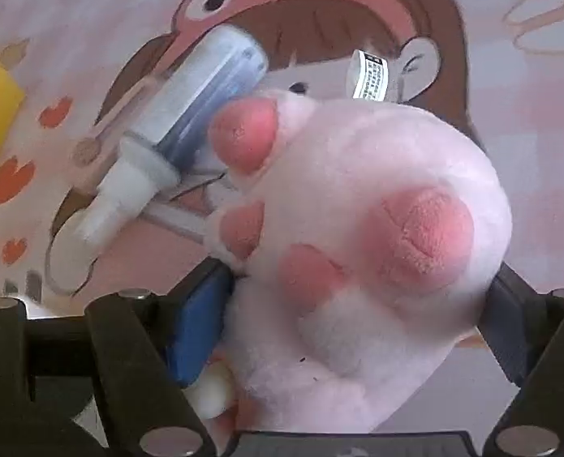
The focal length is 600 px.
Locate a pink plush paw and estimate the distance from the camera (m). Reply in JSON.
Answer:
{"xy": [369, 207], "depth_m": 0.115}

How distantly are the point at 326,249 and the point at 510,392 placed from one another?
100 millimetres

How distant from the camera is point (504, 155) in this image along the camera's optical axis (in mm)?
218

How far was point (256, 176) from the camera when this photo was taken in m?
0.14

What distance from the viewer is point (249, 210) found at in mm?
134

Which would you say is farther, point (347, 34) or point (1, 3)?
point (1, 3)

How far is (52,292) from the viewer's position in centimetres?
26.9

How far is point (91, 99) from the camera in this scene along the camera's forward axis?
331mm

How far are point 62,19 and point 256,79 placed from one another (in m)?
0.20

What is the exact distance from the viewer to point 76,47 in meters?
0.37

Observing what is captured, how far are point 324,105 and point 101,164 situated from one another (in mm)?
169

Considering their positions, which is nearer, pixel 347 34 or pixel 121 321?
pixel 121 321

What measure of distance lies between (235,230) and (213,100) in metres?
0.14

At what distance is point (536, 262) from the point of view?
19.4 centimetres

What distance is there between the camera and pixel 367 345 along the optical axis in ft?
0.38

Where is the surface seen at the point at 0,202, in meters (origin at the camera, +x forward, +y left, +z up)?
(0.317, 0.159, 0.009)

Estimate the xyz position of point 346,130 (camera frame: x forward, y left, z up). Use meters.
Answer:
(0.127, -0.014, 0.021)

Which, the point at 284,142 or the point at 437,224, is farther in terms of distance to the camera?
the point at 284,142
